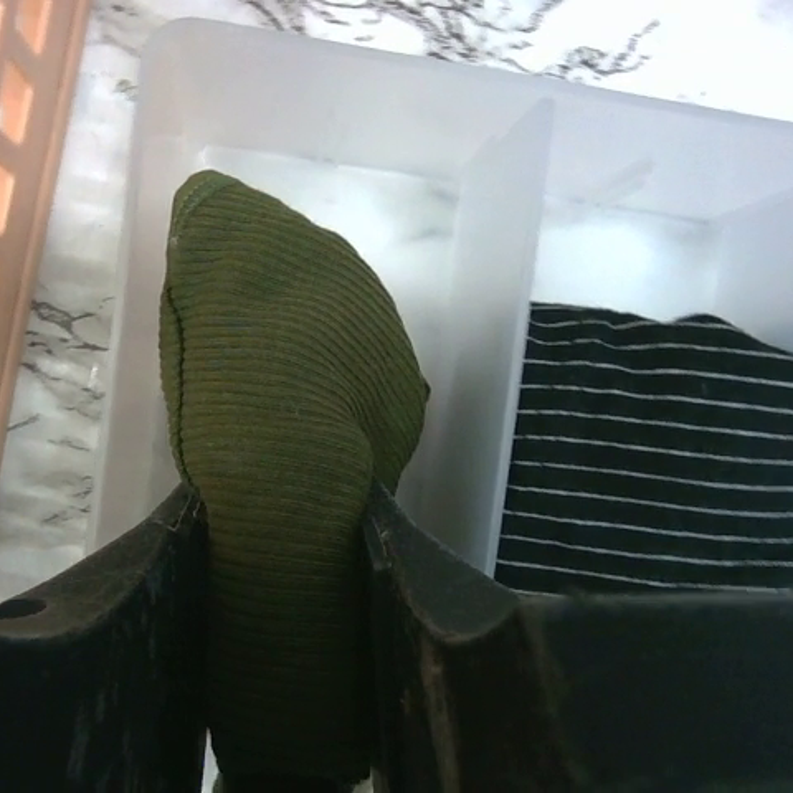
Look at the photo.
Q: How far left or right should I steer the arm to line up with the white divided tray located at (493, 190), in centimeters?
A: right by 4.6 cm
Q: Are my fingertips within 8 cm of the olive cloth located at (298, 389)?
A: yes
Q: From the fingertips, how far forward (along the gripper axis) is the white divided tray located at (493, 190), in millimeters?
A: 47 mm
